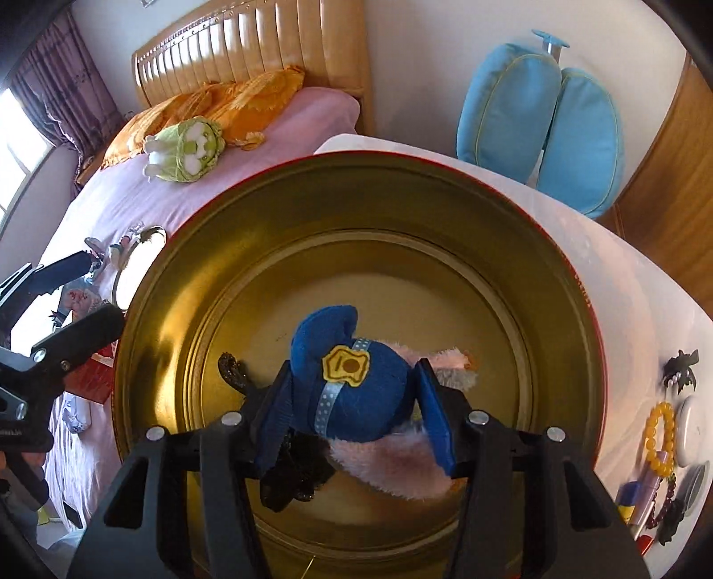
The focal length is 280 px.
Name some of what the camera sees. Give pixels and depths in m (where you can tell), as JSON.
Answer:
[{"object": "plush hair clip", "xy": [352, 387], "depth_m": 0.102}, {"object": "dark bead bracelet", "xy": [664, 503]}, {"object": "black pearl bow", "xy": [682, 369]}, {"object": "white compact", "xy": [691, 427]}, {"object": "yellow bead bracelet", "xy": [659, 436]}]

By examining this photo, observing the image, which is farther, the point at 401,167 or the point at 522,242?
the point at 401,167

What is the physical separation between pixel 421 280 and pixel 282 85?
0.933 metres

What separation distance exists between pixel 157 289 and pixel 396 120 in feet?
3.696

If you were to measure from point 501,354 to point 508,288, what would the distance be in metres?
0.047

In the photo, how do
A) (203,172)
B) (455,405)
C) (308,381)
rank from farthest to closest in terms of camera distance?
(203,172)
(308,381)
(455,405)

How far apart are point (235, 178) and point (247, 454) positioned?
0.729 m

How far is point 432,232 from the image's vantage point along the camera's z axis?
19.2cm

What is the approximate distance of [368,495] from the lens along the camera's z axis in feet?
0.473

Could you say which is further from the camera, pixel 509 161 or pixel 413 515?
pixel 509 161

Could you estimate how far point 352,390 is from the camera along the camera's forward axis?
102 mm

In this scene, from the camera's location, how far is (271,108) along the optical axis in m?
0.705

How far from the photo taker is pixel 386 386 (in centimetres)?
10.4

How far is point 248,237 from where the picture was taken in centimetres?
19.1

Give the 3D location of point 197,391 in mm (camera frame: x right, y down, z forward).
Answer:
(-128, 75, 179)

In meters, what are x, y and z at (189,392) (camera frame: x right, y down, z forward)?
(-0.134, 0.075, 0.175)

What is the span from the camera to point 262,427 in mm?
70

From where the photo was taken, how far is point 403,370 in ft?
0.362
